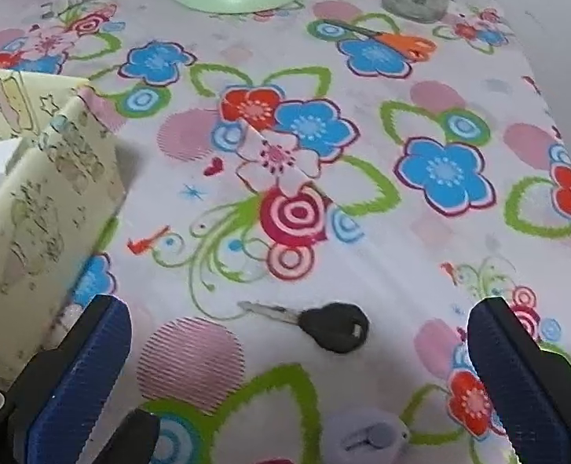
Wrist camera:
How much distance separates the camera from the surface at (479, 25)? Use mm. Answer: 525 mm
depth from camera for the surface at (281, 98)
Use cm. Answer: 40.7 cm
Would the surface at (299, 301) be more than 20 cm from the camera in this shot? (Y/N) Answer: Y
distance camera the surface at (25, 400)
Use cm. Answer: 7.6 cm
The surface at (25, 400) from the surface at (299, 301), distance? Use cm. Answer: 21.3 cm
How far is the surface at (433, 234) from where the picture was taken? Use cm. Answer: 31.7 cm
